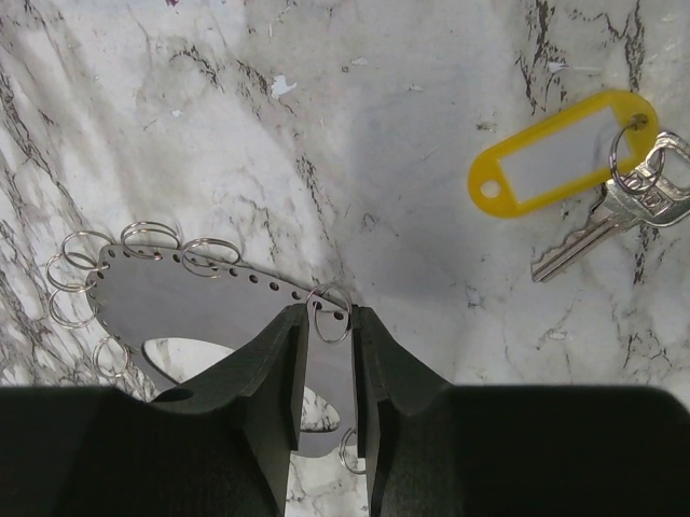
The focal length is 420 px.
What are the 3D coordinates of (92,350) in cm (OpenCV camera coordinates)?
(-15.3, 5.2, 24.9)

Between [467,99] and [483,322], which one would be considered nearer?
[467,99]

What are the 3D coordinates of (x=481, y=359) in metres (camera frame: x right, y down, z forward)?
(0.050, 0.036, 0.159)

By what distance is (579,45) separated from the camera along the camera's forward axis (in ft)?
0.34

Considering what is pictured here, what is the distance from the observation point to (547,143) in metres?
0.11

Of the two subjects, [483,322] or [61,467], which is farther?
[483,322]

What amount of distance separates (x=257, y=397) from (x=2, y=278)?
0.25 meters

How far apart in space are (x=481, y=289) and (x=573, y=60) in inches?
2.85

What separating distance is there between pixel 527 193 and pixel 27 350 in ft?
1.04

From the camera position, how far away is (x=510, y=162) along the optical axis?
12.0 cm

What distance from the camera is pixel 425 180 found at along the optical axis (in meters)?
0.13

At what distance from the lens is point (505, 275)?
0.14 meters

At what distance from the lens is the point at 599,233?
0.12 metres

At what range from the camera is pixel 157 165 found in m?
0.17

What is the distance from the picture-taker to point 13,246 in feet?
0.74

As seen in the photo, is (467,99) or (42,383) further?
(42,383)

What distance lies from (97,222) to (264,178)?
0.314 ft
